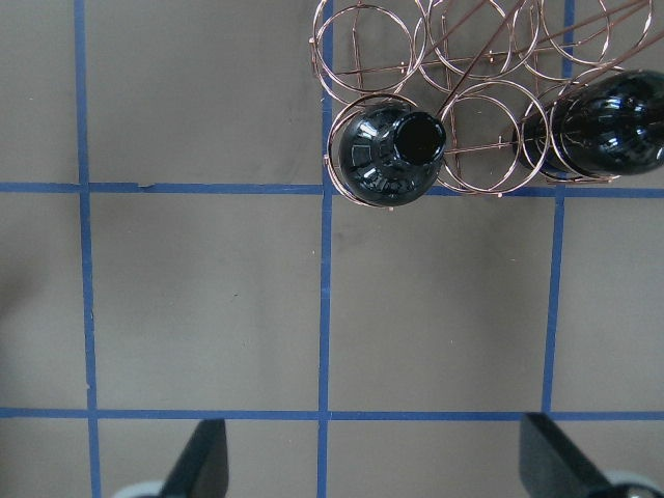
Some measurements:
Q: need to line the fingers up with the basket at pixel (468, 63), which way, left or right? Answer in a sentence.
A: For alignment with the basket at pixel (468, 63), the direction of travel is right.
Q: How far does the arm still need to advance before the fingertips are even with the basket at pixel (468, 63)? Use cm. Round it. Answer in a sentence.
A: The approach-axis offset between the TCP and the basket at pixel (468, 63) is 33 centimeters.
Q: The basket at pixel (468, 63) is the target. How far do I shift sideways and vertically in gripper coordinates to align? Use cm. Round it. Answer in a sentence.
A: To center the basket at pixel (468, 63) on the tool axis, the gripper moves 12 centimeters to the right and 21 centimeters up.
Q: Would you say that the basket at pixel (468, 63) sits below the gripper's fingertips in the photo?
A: No.
